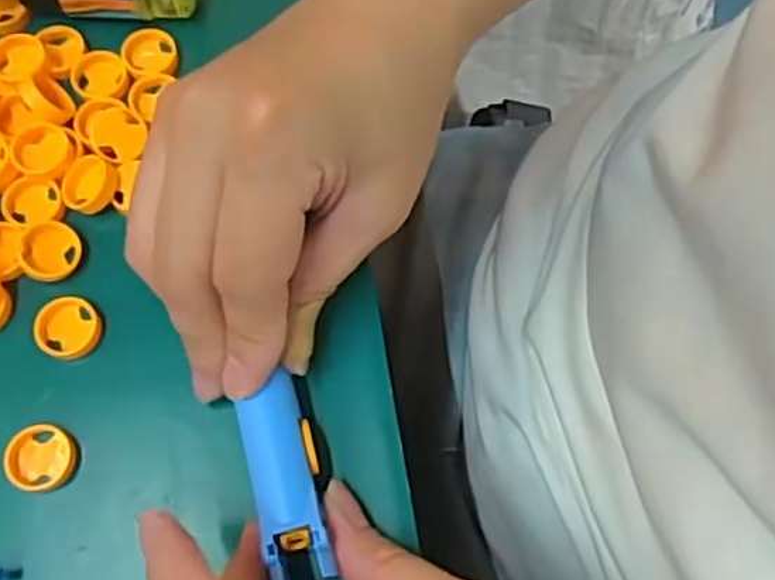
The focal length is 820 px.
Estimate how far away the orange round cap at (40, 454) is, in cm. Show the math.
Opposite edges: (2, 459), (79, 459)
True size ≈ 2.4 cm
Apparent size = 79 - 2 = 77 px
Depth = focal length × true size / apparent size = 820 × 2.4 / 77 = 25.6 cm
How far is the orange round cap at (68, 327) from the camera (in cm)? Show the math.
Opposite edges: (32, 329), (104, 329)
True size ≈ 2.3 cm
Apparent size = 104 - 32 = 72 px
Depth = focal length × true size / apparent size = 820 × 2.3 / 72 = 26.2 cm
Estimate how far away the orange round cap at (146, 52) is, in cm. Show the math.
Opposite edges: (120, 52), (178, 52)
True size ≈ 2.1 cm
Apparent size = 178 - 120 = 58 px
Depth = focal length × true size / apparent size = 820 × 2.1 / 58 = 29.7 cm
